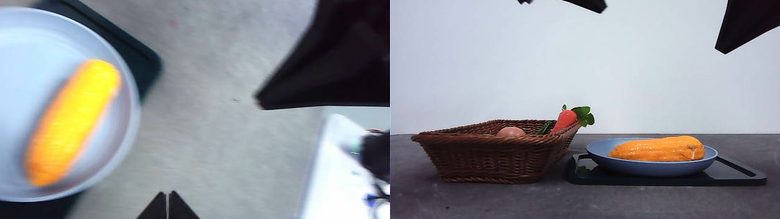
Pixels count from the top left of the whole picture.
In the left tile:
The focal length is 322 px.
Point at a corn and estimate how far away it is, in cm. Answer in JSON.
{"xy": [73, 121], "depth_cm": 29.7}
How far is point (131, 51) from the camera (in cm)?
40.5
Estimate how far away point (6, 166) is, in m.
0.302
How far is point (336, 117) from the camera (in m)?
0.480
